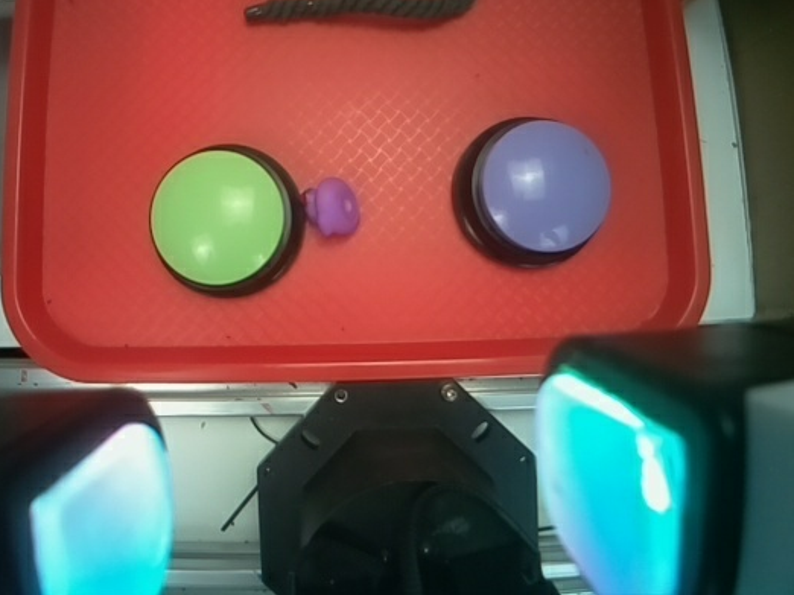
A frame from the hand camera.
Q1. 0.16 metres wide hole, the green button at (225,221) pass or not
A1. Yes.

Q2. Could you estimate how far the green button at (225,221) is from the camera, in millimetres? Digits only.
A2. 257

